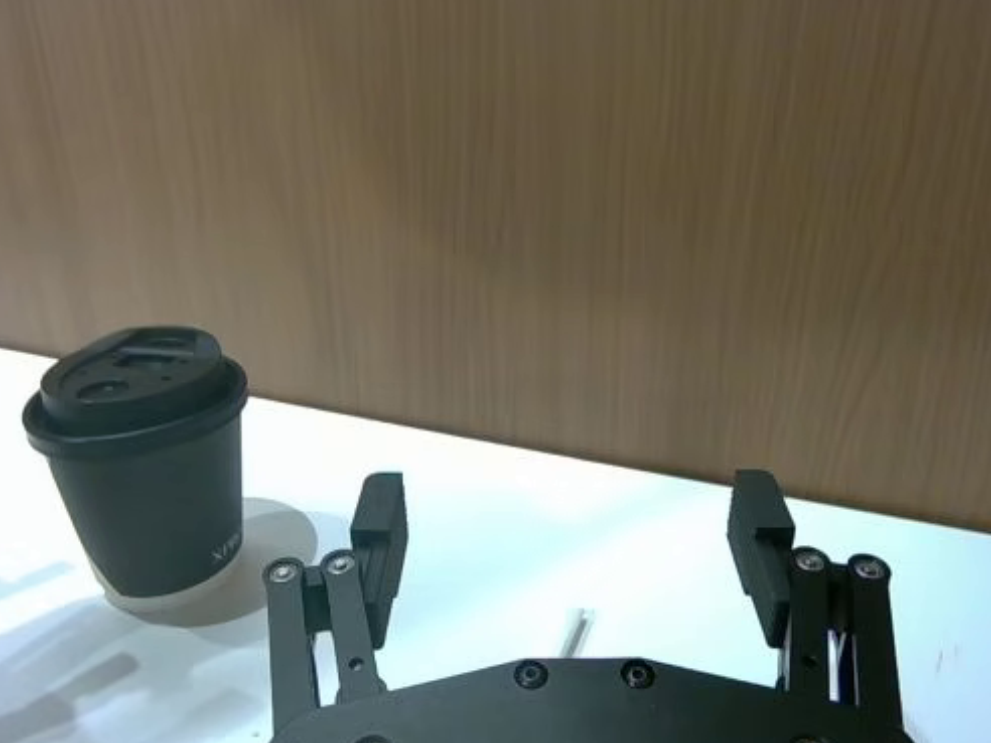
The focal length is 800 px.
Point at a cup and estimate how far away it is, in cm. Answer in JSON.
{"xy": [133, 419], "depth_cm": 30.6}
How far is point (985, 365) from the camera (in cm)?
37.9
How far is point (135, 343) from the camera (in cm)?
35.7
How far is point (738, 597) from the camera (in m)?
0.36
